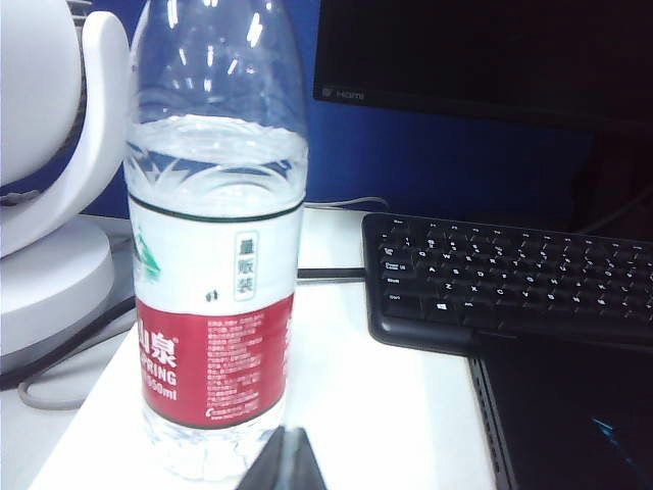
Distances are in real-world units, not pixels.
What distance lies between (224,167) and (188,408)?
9.3cm

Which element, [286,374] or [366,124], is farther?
[366,124]

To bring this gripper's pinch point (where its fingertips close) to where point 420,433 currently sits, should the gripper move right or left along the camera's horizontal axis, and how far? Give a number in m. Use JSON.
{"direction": "right", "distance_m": 0.054}

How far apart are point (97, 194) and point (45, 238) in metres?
0.063

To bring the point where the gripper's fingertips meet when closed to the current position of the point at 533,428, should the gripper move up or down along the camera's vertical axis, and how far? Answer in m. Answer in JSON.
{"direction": "down", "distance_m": 0.048}

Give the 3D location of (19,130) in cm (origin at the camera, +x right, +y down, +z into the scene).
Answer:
(-19.3, -7.1, 28.5)

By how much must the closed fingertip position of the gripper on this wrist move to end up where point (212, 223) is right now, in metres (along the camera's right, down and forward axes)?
(-0.030, -0.045, 0.053)

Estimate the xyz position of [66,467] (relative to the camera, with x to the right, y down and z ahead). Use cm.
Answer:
(-11.5, 9.5, 19.9)

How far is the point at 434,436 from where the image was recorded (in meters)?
0.240

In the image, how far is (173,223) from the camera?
0.485 ft

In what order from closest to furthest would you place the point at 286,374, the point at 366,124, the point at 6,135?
the point at 286,374 → the point at 6,135 → the point at 366,124

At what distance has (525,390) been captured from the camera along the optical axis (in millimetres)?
241

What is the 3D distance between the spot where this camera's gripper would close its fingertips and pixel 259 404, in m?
0.097

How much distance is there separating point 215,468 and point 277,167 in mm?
126

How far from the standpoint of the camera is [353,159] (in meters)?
0.502

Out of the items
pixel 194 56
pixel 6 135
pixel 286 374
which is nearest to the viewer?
pixel 194 56

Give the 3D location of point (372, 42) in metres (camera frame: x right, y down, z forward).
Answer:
(0.027, -0.144, 0.329)

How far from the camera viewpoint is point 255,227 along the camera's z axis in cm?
15.3

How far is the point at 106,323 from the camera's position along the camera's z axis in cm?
31.7

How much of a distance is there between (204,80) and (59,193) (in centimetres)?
23.1

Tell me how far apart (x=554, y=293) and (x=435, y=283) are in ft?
0.286

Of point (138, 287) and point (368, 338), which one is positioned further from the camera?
point (368, 338)

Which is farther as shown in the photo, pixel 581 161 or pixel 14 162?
pixel 581 161

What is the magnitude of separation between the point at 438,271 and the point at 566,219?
0.242 meters

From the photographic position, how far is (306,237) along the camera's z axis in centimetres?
43.5

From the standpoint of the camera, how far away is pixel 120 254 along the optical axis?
1.443 ft

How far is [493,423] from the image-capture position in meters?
0.231
